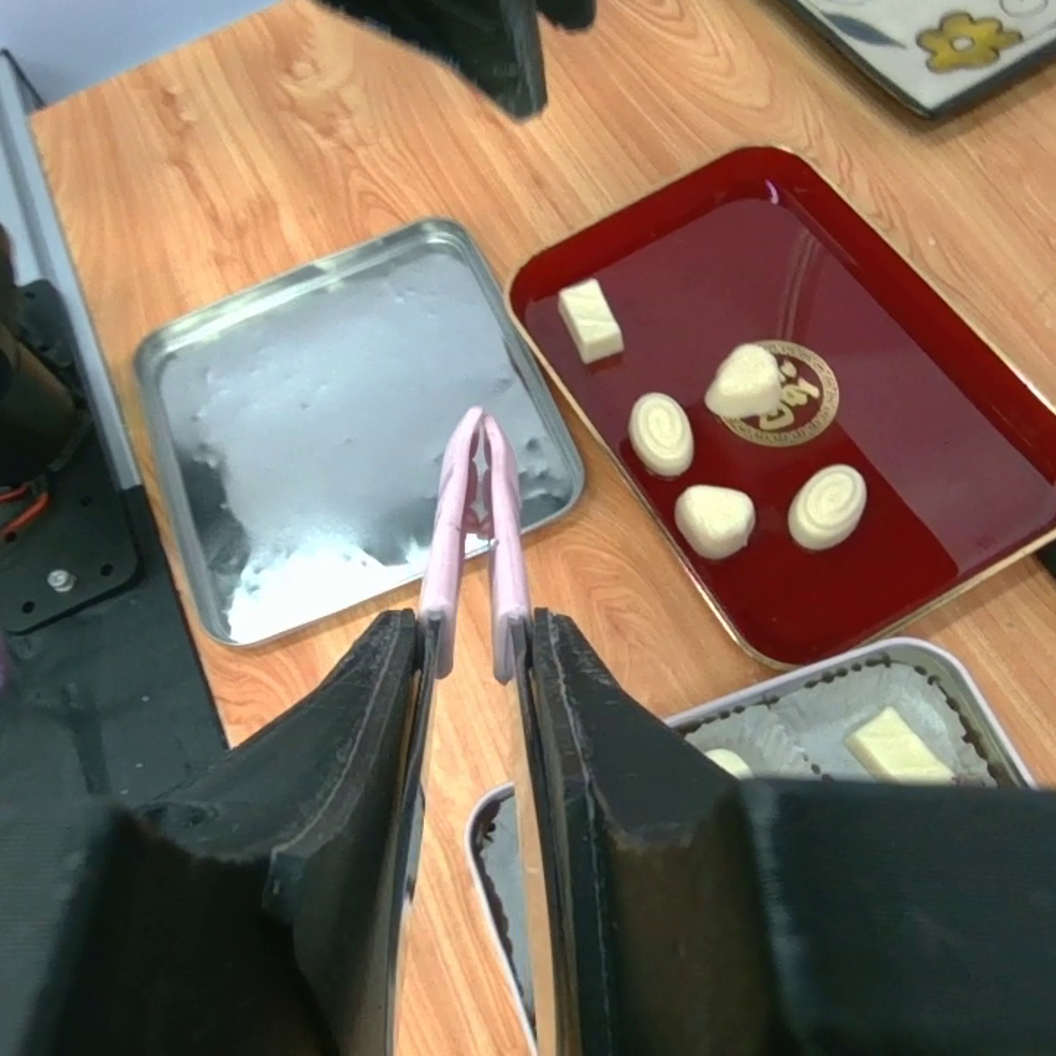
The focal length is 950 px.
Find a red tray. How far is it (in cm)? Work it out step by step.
Location: (738, 258)
Edge pixels: (647, 500), (939, 296)
Apparent span = √((939 − 647)² + (500 − 296)²) = 356 px
Real span ≈ 16.1 cm
Depth = focal length × real span ÷ apparent span = 950 × 16.1 ÷ 356 = 43.0 cm
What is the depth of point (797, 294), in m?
0.449
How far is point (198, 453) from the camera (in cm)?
46.7
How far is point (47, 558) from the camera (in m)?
0.449
